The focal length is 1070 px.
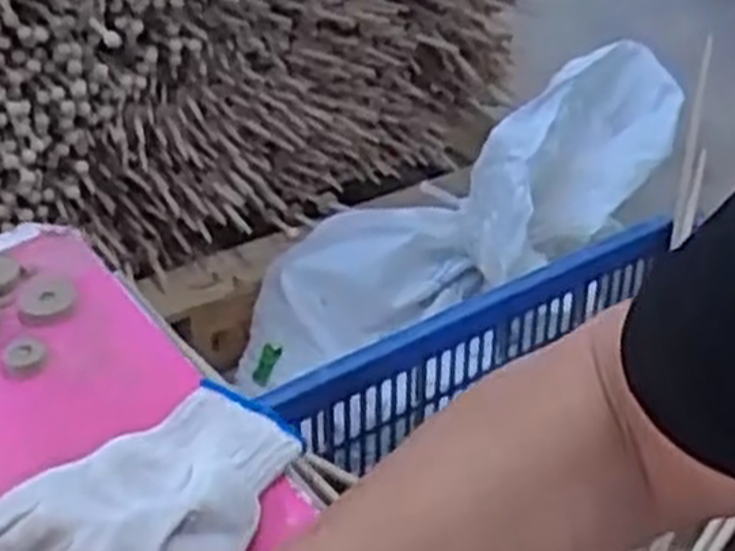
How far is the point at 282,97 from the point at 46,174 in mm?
357

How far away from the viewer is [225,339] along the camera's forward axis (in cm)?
150.5

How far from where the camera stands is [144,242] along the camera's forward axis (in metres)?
1.512

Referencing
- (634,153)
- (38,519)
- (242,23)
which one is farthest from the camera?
(242,23)

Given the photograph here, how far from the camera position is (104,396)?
0.622m

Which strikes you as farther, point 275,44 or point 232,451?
point 275,44

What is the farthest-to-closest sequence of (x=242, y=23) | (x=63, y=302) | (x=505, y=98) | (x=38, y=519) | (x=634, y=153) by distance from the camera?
(x=505, y=98) > (x=242, y=23) > (x=634, y=153) > (x=63, y=302) > (x=38, y=519)

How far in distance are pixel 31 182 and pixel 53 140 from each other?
6.2cm

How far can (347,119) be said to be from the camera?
5.325 ft

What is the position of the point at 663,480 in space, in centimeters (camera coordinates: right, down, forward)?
(10.9, 7.6, 41.1)

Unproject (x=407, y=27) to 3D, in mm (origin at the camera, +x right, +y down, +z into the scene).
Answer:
(62, -381, 1627)

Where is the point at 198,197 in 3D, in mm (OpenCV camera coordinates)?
(-244, -112, 1530)

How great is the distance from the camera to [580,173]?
130.2 centimetres

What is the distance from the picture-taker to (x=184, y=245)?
5.070 ft

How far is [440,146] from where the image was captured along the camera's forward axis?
1741 millimetres

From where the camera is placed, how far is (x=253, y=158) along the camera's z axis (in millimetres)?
1556

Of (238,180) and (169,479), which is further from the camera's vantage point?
(238,180)

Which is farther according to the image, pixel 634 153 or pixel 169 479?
pixel 634 153

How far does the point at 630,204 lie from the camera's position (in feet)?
4.350

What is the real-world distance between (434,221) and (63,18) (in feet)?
1.811

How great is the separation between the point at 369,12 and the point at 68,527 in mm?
1207

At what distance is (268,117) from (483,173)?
1.259 feet

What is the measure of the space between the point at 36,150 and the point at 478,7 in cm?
72.5
